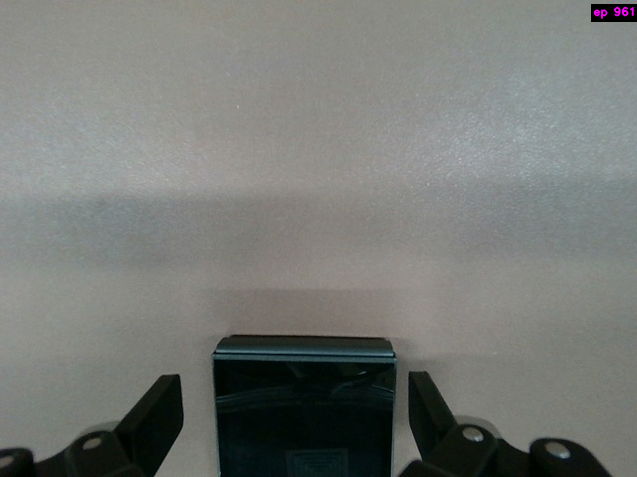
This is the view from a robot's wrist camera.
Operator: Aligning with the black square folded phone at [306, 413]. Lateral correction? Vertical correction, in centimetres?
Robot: It needs 0.5 cm right and 0.6 cm down.
